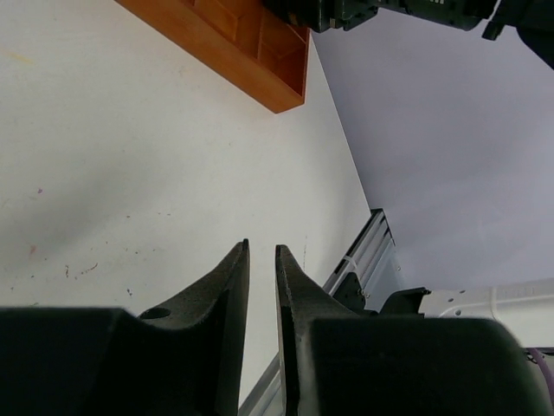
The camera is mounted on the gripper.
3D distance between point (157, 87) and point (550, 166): 564mm
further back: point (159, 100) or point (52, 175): Point (159, 100)
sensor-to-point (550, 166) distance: 509mm
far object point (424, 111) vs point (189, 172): Point (424, 111)
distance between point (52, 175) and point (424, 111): 537mm
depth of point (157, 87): 327mm
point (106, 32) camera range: 292mm
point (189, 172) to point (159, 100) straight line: 74mm
